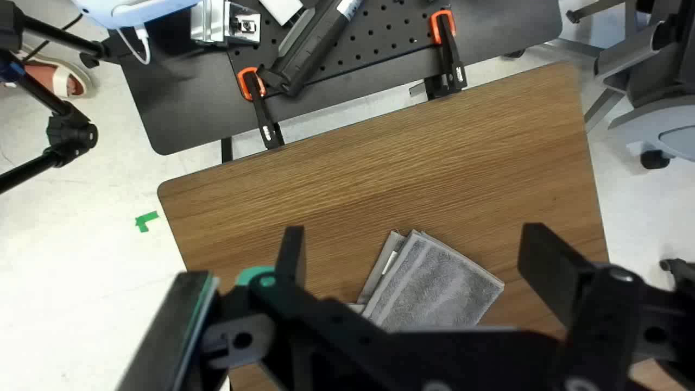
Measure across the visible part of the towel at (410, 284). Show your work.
Real span ≈ 19.0 cm
Opposite edges: (375, 263), (477, 323)
Apparent span = √((477 − 375)² + (323 − 263)²) = 118 px
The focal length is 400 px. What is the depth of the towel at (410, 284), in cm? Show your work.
Distance from the camera = focal length × real span ÷ apparent span = 400 × 19.0 ÷ 118 = 64.4 cm
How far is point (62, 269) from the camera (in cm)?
129.7
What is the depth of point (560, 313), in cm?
13.3
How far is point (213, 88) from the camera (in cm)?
55.3
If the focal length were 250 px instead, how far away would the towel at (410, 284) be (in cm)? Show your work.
Distance from the camera = focal length × real span ÷ apparent span = 250 × 19.0 ÷ 118 = 40.3 cm
